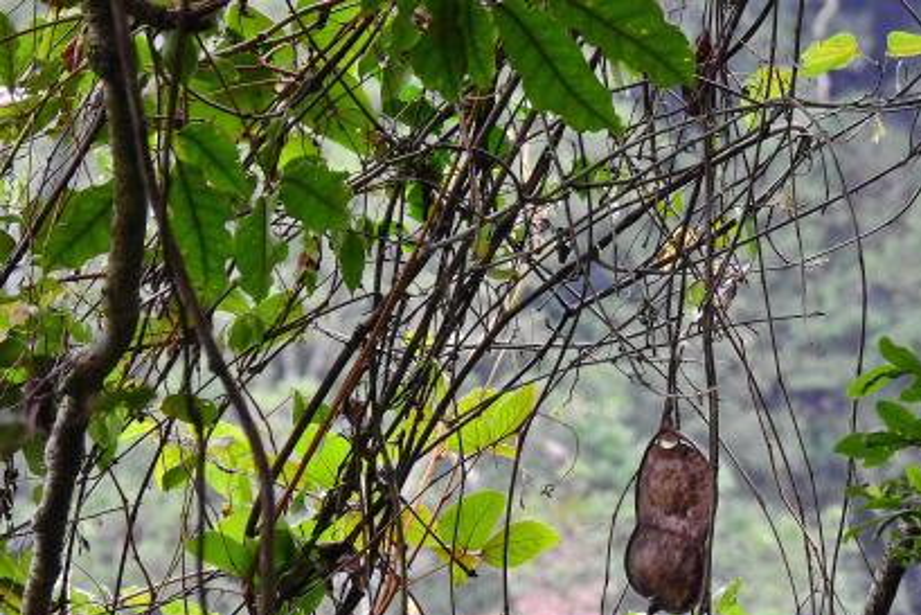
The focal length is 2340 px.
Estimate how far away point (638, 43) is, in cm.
131.9
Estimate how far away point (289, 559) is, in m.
1.656
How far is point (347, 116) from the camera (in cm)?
180.5
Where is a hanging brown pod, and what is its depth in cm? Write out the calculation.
Location: (672, 523)
Endpoints: (667, 611), (676, 431)
Size in pixels = √((676 - 667)² + (611 - 431)²) = 180 px
Actual size ≈ 12.0 cm
Depth = focal length × actual size / size in pixels = 2340 × 12.0 / 180 = 156.0 cm
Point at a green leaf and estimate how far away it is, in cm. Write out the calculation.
Location: (201, 228)
Endpoints: (183, 165), (215, 293)
Size in pixels = √((215 - 183)² + (293 - 165)²) = 132 px
Actual size ≈ 8.1 cm
Depth = focal length × actual size / size in pixels = 2340 × 8.1 / 132 = 143.6 cm
